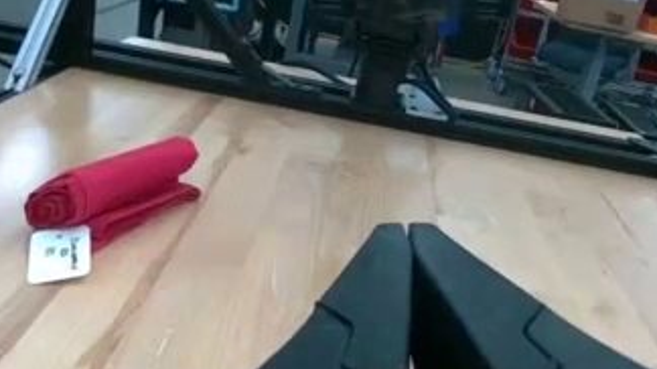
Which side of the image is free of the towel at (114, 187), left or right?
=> right
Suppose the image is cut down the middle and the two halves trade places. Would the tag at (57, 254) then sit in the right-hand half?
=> yes
